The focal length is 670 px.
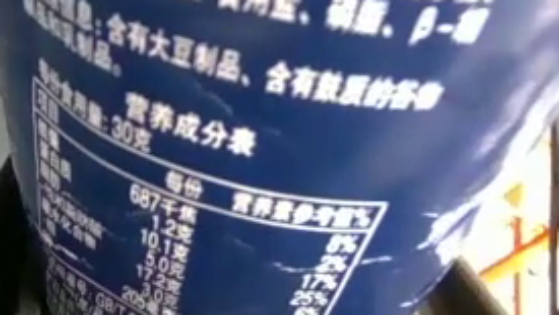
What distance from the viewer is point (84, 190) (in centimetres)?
6.0

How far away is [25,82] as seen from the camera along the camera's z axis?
0.187 feet

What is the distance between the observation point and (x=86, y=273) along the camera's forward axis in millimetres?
69

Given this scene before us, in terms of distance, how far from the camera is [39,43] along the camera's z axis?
5.2cm
